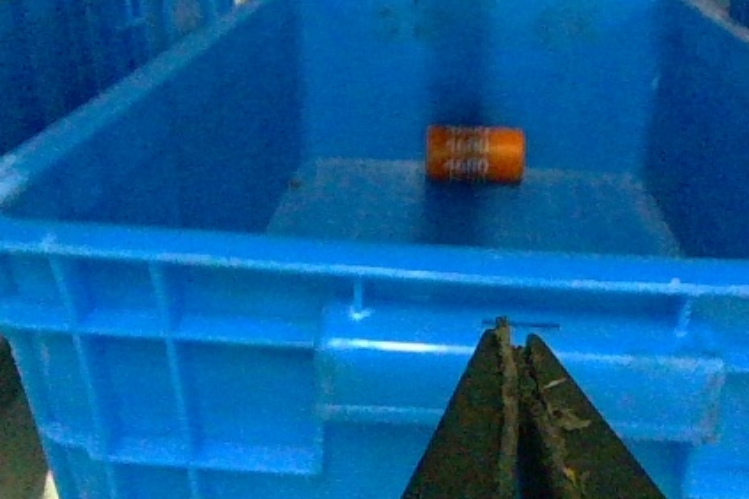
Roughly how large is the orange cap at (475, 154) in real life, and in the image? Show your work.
Actual size ≈ 7.6 cm
Endpoints: (427, 153), (523, 156)
Size in the image = √((523 − 427)² + (156 − 153)²) = 96 px
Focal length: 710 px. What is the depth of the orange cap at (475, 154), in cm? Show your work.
Distance from the camera = focal length × actual size ÷ size in the image = 710 × 7.6 ÷ 96 = 56.2 cm
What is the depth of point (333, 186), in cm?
57.4
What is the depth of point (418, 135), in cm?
60.3
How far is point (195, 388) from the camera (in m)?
0.204
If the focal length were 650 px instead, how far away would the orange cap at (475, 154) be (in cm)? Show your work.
Distance from the camera = focal length × actual size ÷ size in the image = 650 × 7.6 ÷ 96 = 51.5 cm
